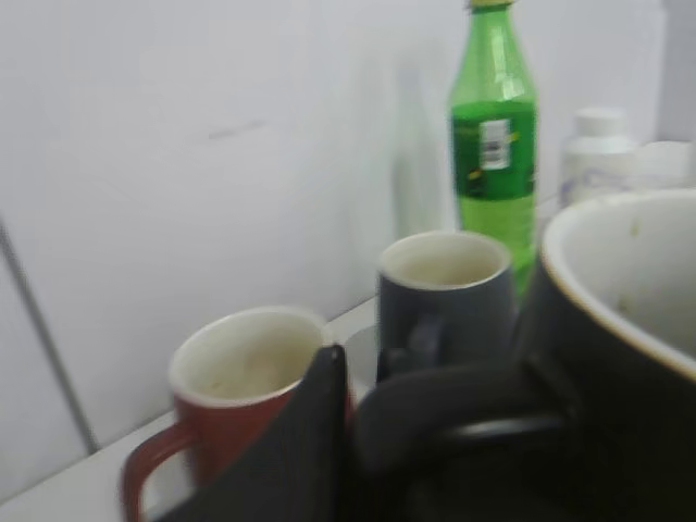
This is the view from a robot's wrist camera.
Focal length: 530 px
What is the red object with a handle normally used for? Holding drinks
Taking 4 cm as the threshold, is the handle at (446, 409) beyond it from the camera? yep
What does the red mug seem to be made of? It seems to be made of glazed ceramic.
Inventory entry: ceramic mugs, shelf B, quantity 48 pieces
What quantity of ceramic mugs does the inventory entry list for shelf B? The entry lists 48 pieces.
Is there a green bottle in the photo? Yes, there is.
